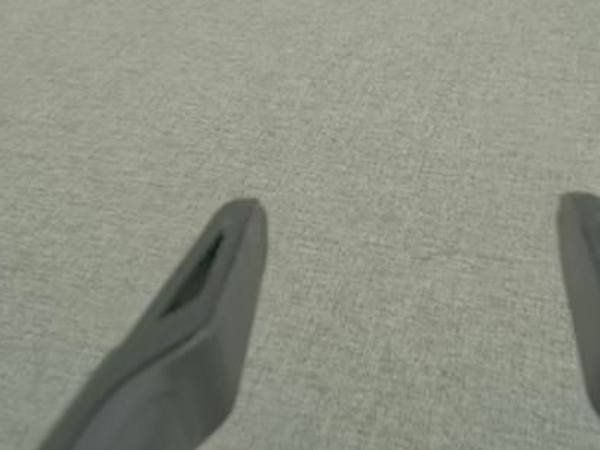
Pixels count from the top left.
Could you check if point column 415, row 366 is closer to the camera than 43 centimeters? yes
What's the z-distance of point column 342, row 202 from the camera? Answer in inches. Maybe 9.8 inches.
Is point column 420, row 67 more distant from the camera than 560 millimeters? no
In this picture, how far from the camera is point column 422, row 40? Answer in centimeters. Depth: 32.5 centimeters.
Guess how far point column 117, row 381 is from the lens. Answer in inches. 3.2 inches.
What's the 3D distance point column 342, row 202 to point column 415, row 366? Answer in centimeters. Best guess: 6.9 centimeters.
